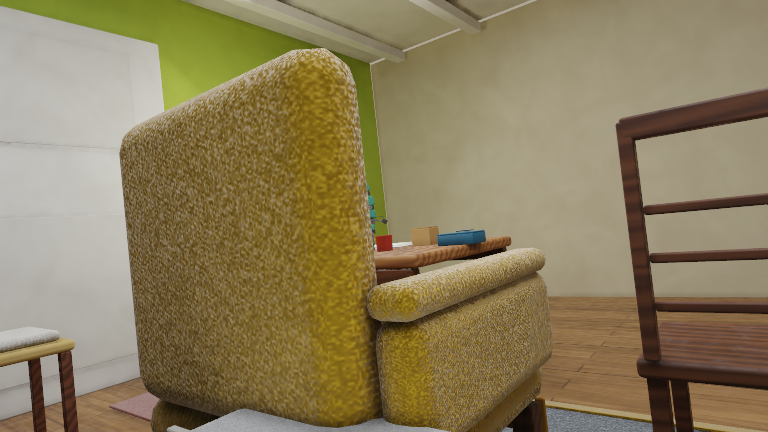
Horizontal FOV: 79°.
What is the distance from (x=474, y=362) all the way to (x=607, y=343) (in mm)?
2539

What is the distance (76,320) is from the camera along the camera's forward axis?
10.029ft

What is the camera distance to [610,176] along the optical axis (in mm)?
4383

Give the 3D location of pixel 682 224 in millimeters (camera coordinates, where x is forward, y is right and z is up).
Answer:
(4051, 2587, -74)

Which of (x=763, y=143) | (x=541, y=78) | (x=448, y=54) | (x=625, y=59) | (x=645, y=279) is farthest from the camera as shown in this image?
(x=448, y=54)

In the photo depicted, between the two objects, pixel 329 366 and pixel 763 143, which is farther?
pixel 763 143

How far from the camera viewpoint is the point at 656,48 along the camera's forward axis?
161.76 inches

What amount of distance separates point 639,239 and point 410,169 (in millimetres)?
4655

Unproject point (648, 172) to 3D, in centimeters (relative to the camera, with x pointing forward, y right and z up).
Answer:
(419.0, 237.1, 39.0)

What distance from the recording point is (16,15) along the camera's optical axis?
297.8 centimetres

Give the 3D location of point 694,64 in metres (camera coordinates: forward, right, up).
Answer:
(3.946, 2.621, 1.279)

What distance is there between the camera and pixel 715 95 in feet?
12.690

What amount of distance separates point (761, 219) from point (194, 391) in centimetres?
439.4

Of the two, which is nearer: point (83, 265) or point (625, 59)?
point (83, 265)

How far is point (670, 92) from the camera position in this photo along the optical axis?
4.060m

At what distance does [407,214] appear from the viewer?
5.818 metres

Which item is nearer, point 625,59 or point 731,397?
point 731,397

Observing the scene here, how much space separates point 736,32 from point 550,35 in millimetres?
1514

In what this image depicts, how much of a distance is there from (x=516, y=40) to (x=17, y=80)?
4274 millimetres

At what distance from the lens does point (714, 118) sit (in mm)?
1054

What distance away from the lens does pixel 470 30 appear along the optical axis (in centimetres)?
492.8

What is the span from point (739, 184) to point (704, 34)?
127.9cm

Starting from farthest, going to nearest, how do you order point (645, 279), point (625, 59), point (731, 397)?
point (625, 59)
point (731, 397)
point (645, 279)
